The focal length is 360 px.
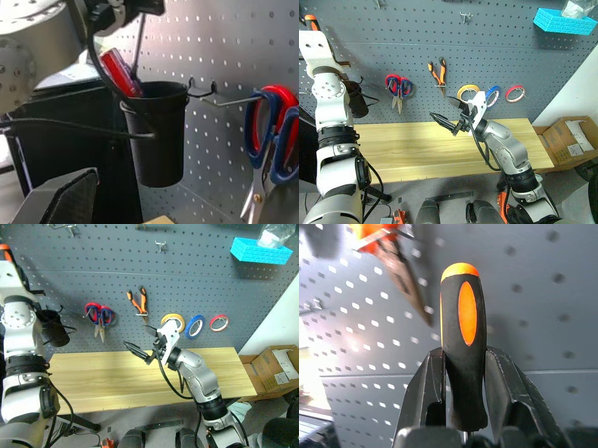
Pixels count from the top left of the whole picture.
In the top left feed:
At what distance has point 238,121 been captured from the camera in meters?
0.399

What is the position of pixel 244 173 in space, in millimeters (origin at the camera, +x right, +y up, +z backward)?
(111, -72, -407)

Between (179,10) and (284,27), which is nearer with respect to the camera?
(284,27)

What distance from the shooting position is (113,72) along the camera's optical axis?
41.0 cm

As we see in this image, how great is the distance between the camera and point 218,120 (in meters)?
0.435

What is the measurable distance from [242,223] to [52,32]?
0.314 metres

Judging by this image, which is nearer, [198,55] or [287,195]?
[287,195]

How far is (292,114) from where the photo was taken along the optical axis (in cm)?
30.3

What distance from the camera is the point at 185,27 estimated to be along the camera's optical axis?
463mm

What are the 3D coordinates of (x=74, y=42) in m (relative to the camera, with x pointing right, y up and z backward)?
(-0.058, 0.054, -0.292)

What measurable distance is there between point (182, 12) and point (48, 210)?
1.377 ft

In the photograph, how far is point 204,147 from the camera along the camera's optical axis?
47.9 cm

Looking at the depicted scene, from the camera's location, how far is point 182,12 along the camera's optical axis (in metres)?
0.463

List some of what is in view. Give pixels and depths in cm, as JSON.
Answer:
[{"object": "black cup", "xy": [159, 133], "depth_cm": 41.5}]

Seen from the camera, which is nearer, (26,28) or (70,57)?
(26,28)

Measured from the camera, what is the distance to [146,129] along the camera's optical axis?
0.416 meters

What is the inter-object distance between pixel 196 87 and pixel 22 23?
0.846 feet

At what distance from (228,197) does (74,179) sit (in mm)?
389
